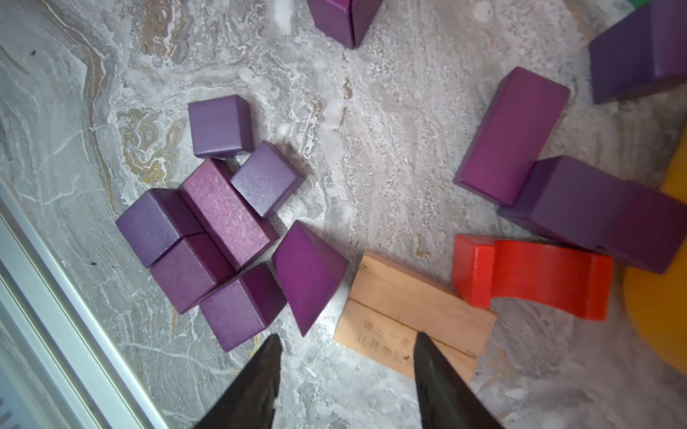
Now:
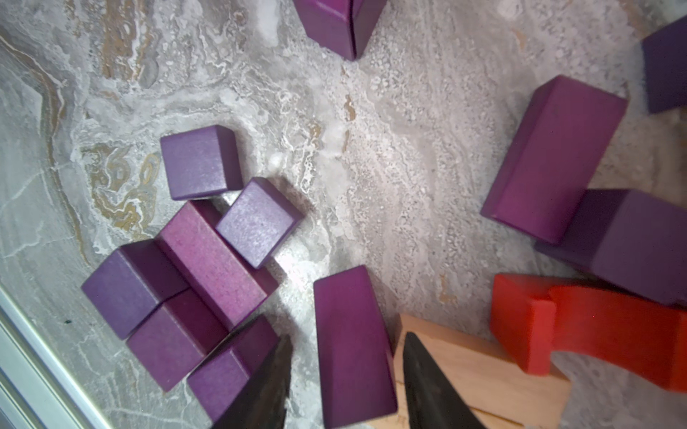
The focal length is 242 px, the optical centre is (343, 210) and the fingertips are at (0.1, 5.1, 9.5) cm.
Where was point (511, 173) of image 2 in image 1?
[477, 145]
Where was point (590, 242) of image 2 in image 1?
[533, 199]
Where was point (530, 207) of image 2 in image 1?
[491, 174]
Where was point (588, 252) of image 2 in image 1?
[530, 206]
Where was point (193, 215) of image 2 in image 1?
[211, 170]
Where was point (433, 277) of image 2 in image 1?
[411, 235]
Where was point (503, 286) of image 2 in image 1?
[460, 239]
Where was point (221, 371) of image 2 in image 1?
[228, 297]
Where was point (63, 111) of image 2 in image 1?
[104, 80]
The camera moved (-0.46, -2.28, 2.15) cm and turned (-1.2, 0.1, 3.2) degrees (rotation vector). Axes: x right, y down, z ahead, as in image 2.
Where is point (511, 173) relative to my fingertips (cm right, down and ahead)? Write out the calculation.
In image 1: (477, 145)
Lens distortion: small, but non-square pixels can throw off triangulation
Depth by eye: about 10.1 cm
Right of the camera = (x - centre x) * depth / focal length = (511 - 343) * 10.1 / 242 = 7.0 cm
Down from the camera = (y - centre y) * depth / focal length = (173 - 210) * 10.1 / 242 = -1.5 cm
Offset = (right, down, depth) - fingertips = (7.0, -1.5, 10.1) - (0.1, 5.1, 9.5) = (6.9, -6.6, 0.6) cm
Between the fingers? no
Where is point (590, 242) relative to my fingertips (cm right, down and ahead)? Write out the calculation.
In image 1: (533, 199)
Lens distortion: small
With the camera's turn undone = (533, 199) rotated by (1.2, -0.1, -3.2) degrees = (532, 183)
Disparity in y = 183 - 242 = -59 px
Pixels from centre = 183 - 210 = -27 px
Depth = (focal length * move down - pixels from centre * move ahead) / disparity = (242 * (-2.28) - (-27) * 2.15) / (-59) = (-551.76 - (-58.05)) / (-59) = -493.71 / (-59) = 8.4 cm
Right of the camera = (x - centre x) * depth / focal length = (590 - 343) * 8.4 / 242 = 8.6 cm
Down from the camera = (y - centre y) * depth / focal length = (242 - 210) * 8.4 / 242 = 1.1 cm
Offset = (right, down, depth) - fingertips = (8.6, 1.1, 8.4) - (0.1, 5.1, 9.5) = (8.5, -4.0, -1.1) cm
Between the fingers? no
